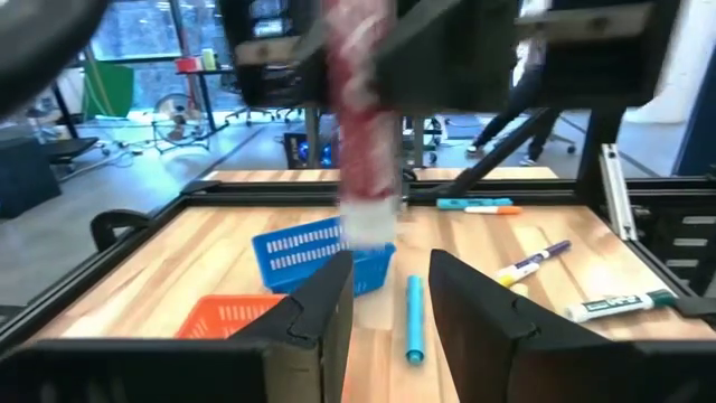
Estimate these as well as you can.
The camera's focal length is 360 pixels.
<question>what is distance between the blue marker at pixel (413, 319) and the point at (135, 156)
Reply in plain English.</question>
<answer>The distance separating the blue marker at pixel (413, 319) and the point at (135, 156) is roughly 445.1 centimetres.</answer>
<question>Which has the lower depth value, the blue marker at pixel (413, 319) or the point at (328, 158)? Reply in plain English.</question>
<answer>Comparing the blue marker at pixel (413, 319) and the point at (328, 158), the smaller distance from the camera belongs to the blue marker at pixel (413, 319).</answer>
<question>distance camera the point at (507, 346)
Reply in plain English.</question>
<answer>Relative to the camera, the point at (507, 346) sits at a depth of 6.2 centimetres.</answer>
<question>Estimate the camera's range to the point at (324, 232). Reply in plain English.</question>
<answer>Relative to the camera, the point at (324, 232) sits at a depth of 49.6 centimetres.</answer>
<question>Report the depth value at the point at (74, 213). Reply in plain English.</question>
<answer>The point at (74, 213) lies at roughly 273.6 centimetres from the camera.</answer>
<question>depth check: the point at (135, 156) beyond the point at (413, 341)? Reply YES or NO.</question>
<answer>YES</answer>
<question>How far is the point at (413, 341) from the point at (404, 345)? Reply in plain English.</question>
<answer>In the real scene, the point at (413, 341) and the point at (404, 345) are separated by 1.8 centimetres, point to point.</answer>
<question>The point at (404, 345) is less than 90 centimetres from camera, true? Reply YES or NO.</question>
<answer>YES</answer>
